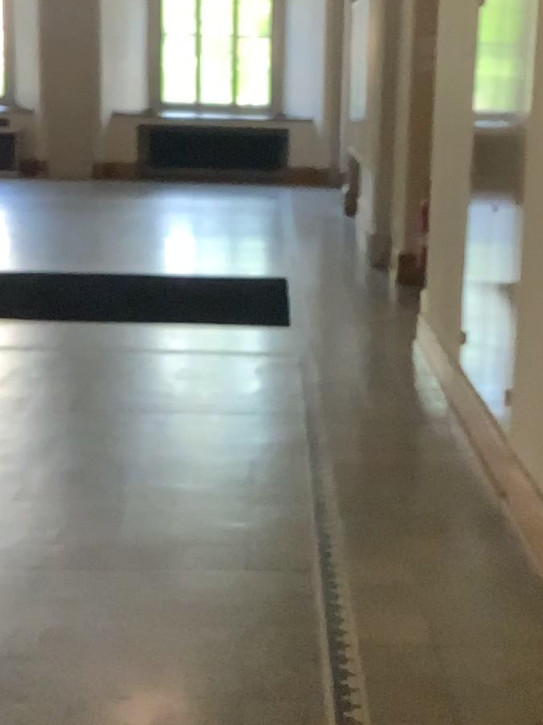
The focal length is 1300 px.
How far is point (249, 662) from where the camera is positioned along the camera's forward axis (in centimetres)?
329

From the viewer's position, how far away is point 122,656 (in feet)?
10.9

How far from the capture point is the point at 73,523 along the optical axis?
13.9 ft

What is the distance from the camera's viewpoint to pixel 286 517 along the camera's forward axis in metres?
4.34

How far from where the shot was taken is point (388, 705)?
10.1 ft

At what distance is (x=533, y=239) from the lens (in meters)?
4.26

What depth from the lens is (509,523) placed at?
14.0 feet
